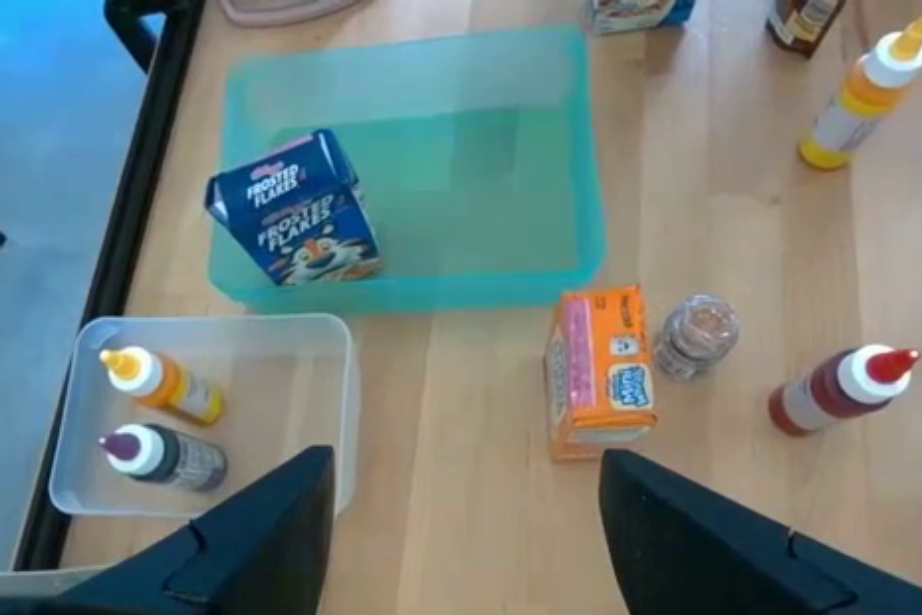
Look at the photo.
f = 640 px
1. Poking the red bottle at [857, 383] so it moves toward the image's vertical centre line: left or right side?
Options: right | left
right
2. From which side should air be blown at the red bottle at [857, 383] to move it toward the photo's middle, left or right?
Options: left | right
right
